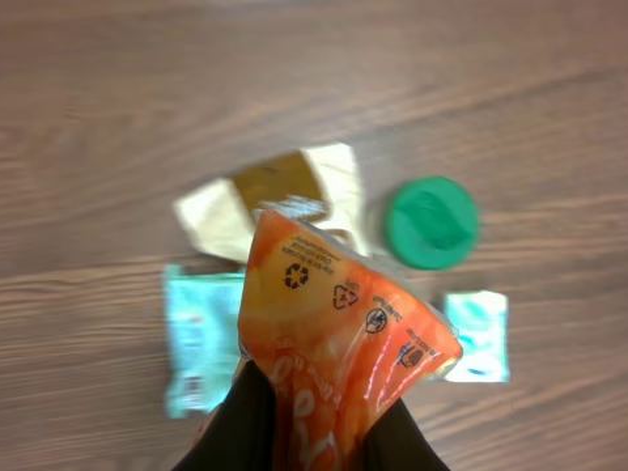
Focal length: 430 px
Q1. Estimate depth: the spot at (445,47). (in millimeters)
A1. 384 millimeters.

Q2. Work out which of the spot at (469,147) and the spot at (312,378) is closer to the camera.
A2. The spot at (312,378).

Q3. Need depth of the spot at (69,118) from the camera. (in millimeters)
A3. 351 millimeters.

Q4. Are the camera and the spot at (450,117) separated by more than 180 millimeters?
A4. Yes.

